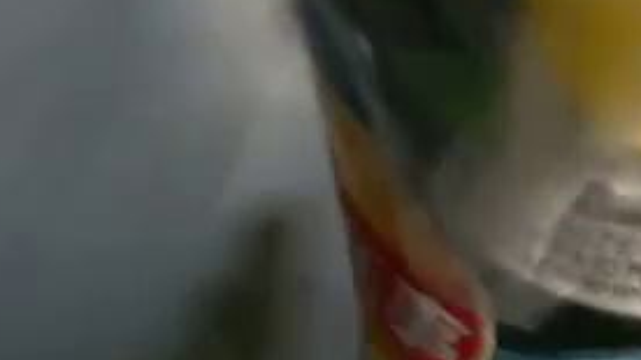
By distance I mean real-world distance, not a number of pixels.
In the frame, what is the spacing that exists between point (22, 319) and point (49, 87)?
0.111 meters

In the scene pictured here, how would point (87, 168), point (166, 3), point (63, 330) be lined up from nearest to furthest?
point (63, 330)
point (87, 168)
point (166, 3)

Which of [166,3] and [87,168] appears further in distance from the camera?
[166,3]

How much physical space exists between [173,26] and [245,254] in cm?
13.1

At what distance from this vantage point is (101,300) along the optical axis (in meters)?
0.262

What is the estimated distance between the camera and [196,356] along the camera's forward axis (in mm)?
245

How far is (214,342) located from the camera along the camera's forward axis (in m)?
0.248

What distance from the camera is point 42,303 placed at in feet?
0.863

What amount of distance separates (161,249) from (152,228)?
0.034ft

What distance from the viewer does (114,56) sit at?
34.4cm

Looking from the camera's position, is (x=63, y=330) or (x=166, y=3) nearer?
(x=63, y=330)

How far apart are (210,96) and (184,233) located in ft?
0.228

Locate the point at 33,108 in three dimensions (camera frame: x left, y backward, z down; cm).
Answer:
(11.1, -32.6, -2.7)

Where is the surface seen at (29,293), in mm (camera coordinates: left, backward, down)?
(94, -266, 39)

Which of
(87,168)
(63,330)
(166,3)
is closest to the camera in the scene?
(63,330)

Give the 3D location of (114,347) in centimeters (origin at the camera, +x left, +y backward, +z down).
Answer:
(6.4, -25.0, 5.4)

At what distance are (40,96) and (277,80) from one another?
0.095m

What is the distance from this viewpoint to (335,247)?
264 mm

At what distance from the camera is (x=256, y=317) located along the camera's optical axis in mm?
251

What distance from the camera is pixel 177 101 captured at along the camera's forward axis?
12.66 inches

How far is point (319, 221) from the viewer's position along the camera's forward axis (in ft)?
0.891

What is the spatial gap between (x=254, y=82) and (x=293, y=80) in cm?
1.6
